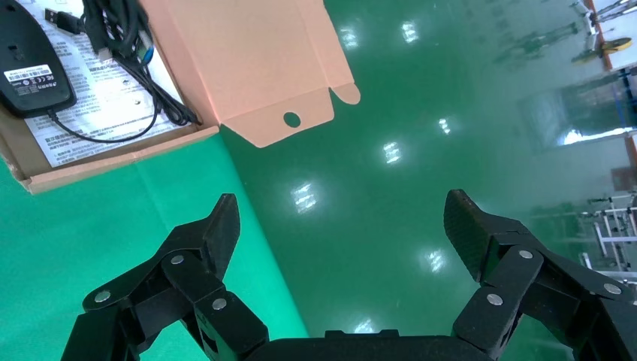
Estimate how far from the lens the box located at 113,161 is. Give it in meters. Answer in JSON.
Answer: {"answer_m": 0.327}
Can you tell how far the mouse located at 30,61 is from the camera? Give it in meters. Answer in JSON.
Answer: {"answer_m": 0.302}
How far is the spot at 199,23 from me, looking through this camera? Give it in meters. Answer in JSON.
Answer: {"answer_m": 0.367}
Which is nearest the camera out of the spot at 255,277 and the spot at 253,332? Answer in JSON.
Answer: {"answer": "spot at 253,332"}
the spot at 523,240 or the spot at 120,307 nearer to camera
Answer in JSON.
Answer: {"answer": "spot at 120,307"}
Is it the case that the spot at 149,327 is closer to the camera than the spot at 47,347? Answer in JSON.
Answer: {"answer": true}
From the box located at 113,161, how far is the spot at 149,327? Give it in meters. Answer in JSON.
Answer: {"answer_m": 0.287}
